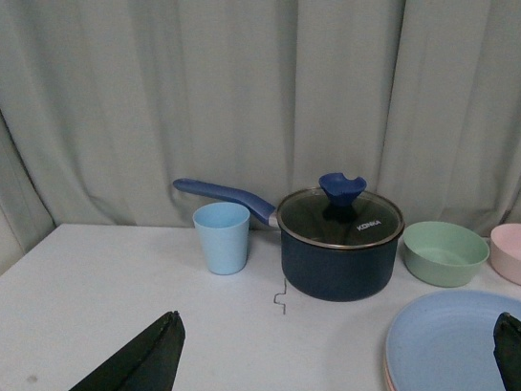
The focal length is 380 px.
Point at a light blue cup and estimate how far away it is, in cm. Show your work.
Pixel: (223, 248)
Opposite edges: (221, 203), (221, 273)
Span in pixels = 273 - 203 = 70 px
Physical span ≈ 10.1 cm
Distance = focal length × physical span / span in pixels = 380 × 10.1 / 70 = 54.8 cm
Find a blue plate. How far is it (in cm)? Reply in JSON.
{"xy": [445, 378], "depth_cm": 38.3}
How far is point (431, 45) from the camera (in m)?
0.457
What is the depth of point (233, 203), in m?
0.545
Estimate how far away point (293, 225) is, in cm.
48.6
